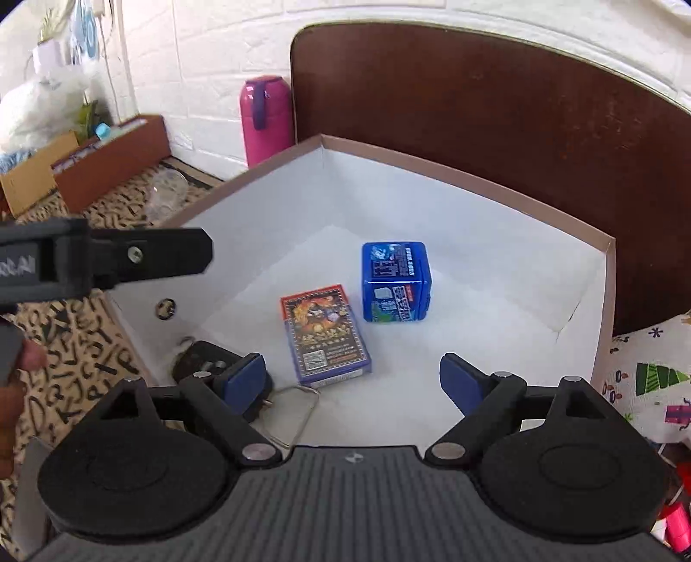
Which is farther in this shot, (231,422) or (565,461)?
(231,422)

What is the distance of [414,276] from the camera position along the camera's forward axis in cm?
25.8

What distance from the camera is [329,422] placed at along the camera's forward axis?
228 mm

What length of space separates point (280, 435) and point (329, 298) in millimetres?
128

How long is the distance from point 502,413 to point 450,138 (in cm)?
24.4

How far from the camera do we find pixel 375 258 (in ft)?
0.900

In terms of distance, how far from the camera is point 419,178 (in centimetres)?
27.9

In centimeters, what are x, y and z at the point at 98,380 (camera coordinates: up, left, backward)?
(-10.2, 26.2, -24.4)

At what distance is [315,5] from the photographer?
0.249 m

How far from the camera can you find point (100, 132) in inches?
19.69

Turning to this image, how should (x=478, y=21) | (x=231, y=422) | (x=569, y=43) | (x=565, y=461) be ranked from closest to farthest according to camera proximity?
(x=565, y=461) → (x=231, y=422) → (x=569, y=43) → (x=478, y=21)

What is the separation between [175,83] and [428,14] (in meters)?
0.513

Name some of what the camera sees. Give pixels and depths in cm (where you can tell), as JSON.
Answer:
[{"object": "open box", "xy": [454, 173], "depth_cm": 25.5}, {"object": "blue cube-shaped box", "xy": [395, 281], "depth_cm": 25.5}, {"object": "red-and-blue card pack", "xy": [326, 333], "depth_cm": 26.6}, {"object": "pink flask", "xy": [266, 117], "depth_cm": 31.5}, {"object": "wire ring", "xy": [312, 407]}, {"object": "clear plastic cup", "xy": [166, 193]}]

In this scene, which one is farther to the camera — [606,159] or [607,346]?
[606,159]

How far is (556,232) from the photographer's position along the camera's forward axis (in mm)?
220

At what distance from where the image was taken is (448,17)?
0.196 meters

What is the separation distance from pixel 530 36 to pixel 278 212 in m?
0.288

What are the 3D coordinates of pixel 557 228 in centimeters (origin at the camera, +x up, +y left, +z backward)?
(4.1, -16.1, -21.8)
